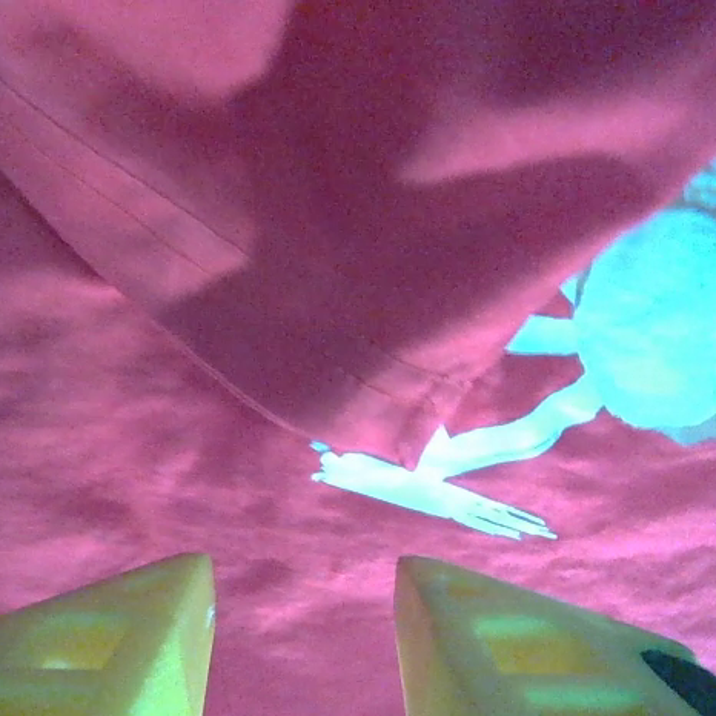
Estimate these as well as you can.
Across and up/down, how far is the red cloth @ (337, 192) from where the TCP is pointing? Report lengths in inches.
right 0.2, up 2.1
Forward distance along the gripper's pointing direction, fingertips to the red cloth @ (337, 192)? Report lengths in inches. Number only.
1.6
